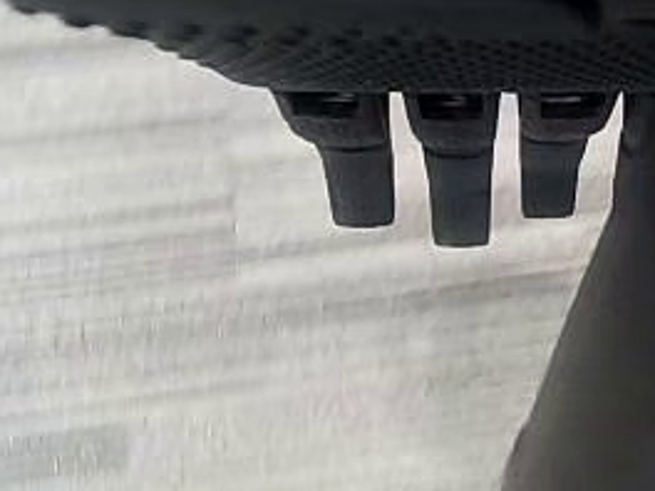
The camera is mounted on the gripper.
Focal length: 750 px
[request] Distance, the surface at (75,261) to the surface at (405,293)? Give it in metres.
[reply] approx. 0.219 m
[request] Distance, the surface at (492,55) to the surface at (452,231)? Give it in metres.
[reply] approx. 0.089 m
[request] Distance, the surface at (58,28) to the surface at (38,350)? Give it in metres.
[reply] approx. 0.219 m
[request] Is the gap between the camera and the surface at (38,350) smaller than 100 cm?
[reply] yes
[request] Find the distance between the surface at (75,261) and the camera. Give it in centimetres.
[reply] approx. 56.6 cm
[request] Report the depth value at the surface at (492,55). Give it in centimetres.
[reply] approx. 7.3 cm
